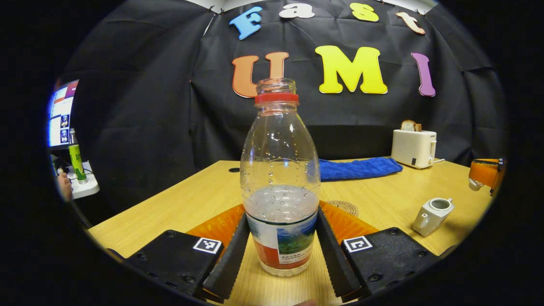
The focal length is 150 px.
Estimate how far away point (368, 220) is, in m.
0.209
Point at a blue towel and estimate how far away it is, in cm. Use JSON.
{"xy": [375, 167], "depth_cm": 44.4}
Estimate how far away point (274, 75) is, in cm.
65.8
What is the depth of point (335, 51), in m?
0.599
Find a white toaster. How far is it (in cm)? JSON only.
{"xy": [413, 145], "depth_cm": 43.2}
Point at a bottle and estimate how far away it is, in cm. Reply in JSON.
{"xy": [280, 169], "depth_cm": 8.9}
